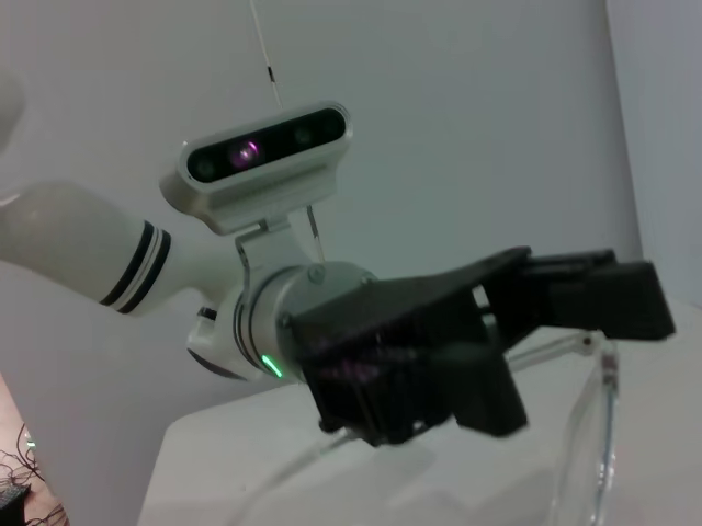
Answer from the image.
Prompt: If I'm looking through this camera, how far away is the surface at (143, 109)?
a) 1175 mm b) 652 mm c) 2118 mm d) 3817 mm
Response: b

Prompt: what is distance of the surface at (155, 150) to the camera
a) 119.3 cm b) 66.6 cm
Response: b

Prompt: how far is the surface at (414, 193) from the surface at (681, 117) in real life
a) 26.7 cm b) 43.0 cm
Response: a

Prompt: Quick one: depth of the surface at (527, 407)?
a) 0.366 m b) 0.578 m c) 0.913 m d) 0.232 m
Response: b

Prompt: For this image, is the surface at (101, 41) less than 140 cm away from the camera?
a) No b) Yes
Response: b

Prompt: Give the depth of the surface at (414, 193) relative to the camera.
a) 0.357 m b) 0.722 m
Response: b

